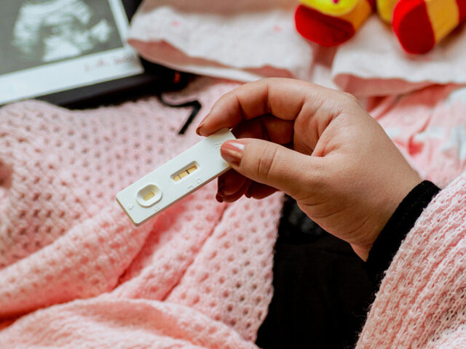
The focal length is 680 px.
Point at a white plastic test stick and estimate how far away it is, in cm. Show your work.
Location: (175, 178)
Edges: (125, 211), (233, 139)
Size in the image = √((233 - 125)² + (211 - 139)²) = 130 px
True size ≈ 6.9 cm
Depth = focal length · true size / size in the image = 680 · 6.9 / 130 = 36.1 cm
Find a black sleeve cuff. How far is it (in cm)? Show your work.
Location: (397, 230)
Edges: (369, 278), (428, 181)
Size in the image = √((428 - 369)² + (278 - 181)²) = 114 px
True size ≈ 5.8 cm
Depth = focal length · true size / size in the image = 680 · 5.8 / 114 = 34.6 cm
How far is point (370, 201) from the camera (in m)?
0.347
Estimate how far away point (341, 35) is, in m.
0.488
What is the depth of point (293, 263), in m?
0.423
